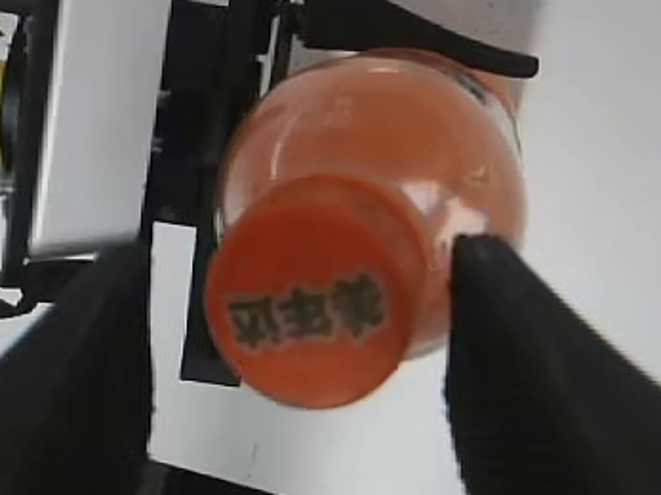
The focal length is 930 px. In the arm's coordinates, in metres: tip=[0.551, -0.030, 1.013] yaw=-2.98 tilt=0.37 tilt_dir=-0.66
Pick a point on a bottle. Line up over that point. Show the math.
Bottle: pixel (440, 138)
Going straight down, the gripper lands at: (301, 309)
Error right in the picture ≈ 0.014 m
Error up in the picture ≈ 0.016 m
Picture right, in the arm's axes = (cos(yaw), sin(yaw)) = (cos(-2.98), sin(-2.98)) = (-0.987, -0.161)
Picture up, in the arm's axes = (-sin(yaw), cos(yaw)) = (0.161, -0.987)
Move = error right × picture right + error up × picture up = 0.014 × (-0.987, -0.161) + 0.016 × (0.161, -0.987) = (-0.011, -0.018) m
New position = tip + move = (0.551, -0.030) + (-0.011, -0.018) = (0.540, -0.048) m
Length of the move = √((-0.011)² + (-0.018)²) = 0.021 m
Already lined up (within 0.02 m)? 0.021 ≥ 0.02, so no
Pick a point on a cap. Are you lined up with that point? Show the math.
Cap: pixel (311, 303)
Going straight down, the gripper lands at: (301, 309)
Error right in the picture ≈ 0.001 m
Error up in the picture ≈ 0.002 m
Picture right, in the arm's axes = (cos(yaw), sin(yaw)) = (cos(-2.98), sin(-2.98)) = (-0.987, -0.161)
Picture up, in the arm's axes = (-sin(yaw), cos(yaw)) = (0.161, -0.987)
Move = error right × picture right + error up × picture up = 0.001 × (-0.987, -0.161) + 0.002 × (0.161, -0.987) = (-0.001, -0.002) m
New position = tip + move = (0.551, -0.030) + (-0.001, -0.002) = (0.550, -0.032) m
Length of the move = √((-0.001)² + (-0.002)²) = 0.002 m
Lined up (within 0.02 m)? 0.002 < 0.02, so yes
